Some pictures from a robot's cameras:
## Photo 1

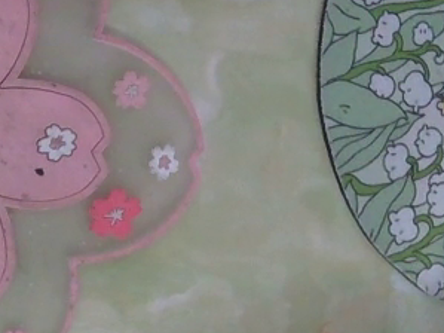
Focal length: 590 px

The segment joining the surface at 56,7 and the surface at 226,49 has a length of 2.0 inches.
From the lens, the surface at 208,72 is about 7.1 inches away.
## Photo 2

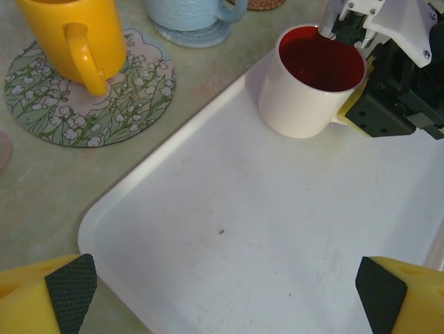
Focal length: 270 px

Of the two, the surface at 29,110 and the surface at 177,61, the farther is the surface at 177,61.
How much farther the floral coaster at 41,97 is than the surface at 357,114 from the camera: 1.9 inches.
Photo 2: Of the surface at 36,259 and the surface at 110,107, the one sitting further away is the surface at 110,107.
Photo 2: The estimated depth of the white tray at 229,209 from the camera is 10.2 inches.
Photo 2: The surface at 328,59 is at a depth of 10.4 inches.
